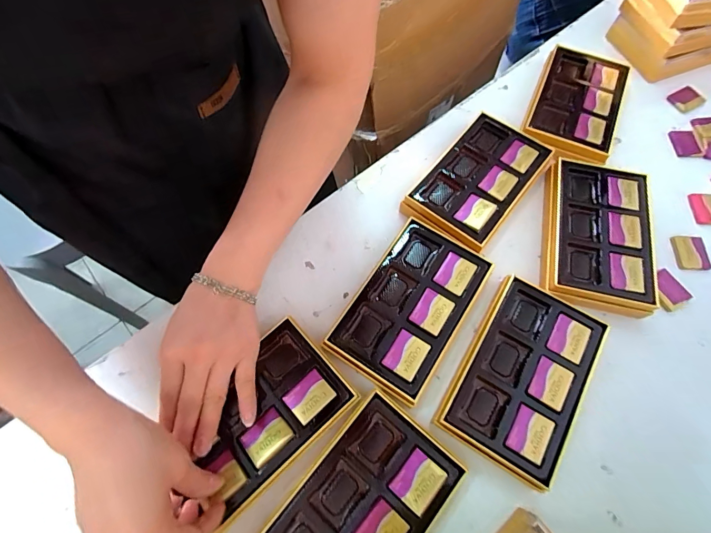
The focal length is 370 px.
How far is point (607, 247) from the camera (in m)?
0.39
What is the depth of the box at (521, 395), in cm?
34.9
